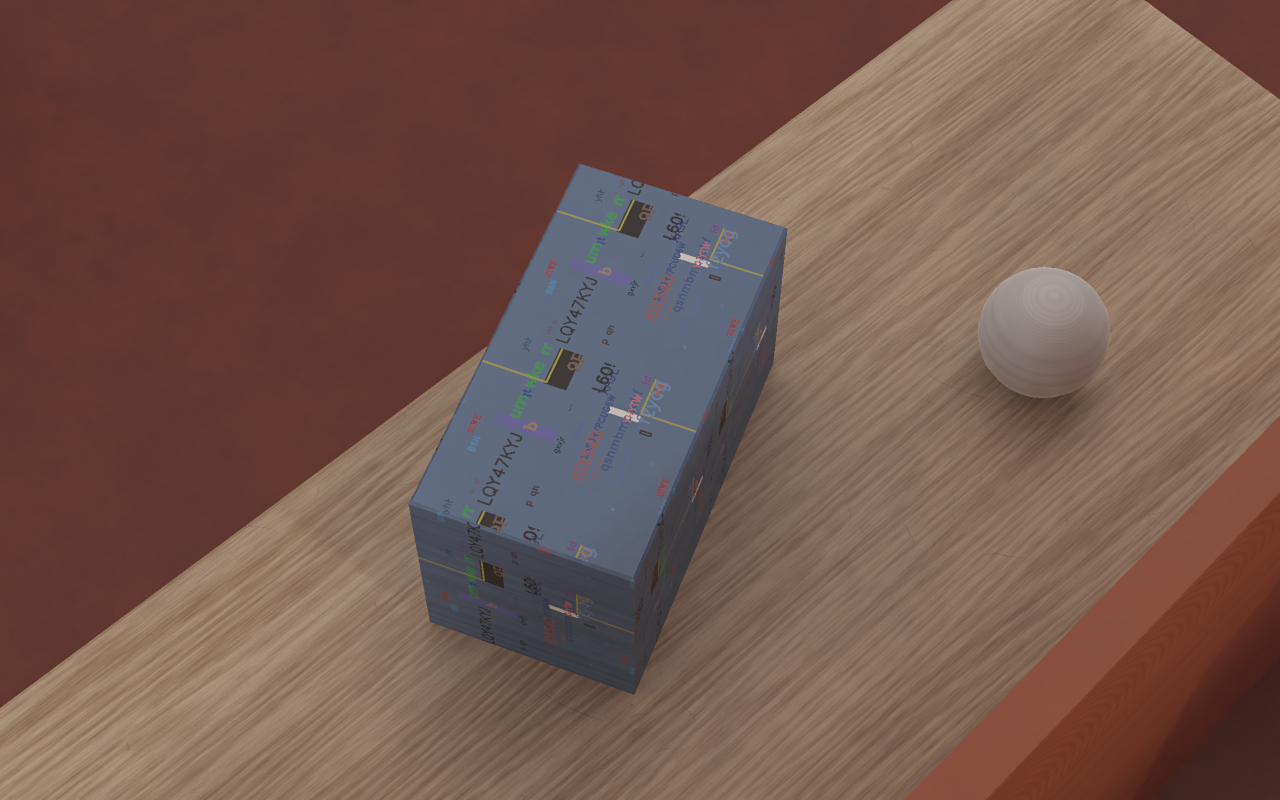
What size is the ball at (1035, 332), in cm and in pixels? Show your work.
Actual size ≈ 3.9 cm
Opposite edges: (978, 332), (1109, 332)
Size in pixels = 1109 - 978 = 131 px
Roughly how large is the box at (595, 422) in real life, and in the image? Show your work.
Actual size ≈ 13.9 cm
Opposite edges: (502, 646), (689, 198)
Size in pixels = √((689 - 502)² + (646 - 198)²) = 485 px
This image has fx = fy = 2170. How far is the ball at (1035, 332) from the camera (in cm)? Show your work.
Depth = focal length · actual size / size in pixels = 2170 · 3.9 / 131 = 64.6 cm
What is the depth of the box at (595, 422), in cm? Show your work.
Depth = focal length · actual size / size in pixels = 2170 · 13.9 / 485 = 62.2 cm
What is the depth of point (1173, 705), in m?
0.500
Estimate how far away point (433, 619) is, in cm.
63.1
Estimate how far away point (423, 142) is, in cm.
172.1
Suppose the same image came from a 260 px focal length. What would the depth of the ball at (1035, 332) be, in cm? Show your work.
Depth = focal length · actual size / size in pixels = 260 · 3.9 / 131 = 7.7 cm
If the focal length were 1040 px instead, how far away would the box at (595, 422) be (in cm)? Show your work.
Depth = focal length · actual size / size in pixels = 1040 · 13.9 / 485 = 29.8 cm
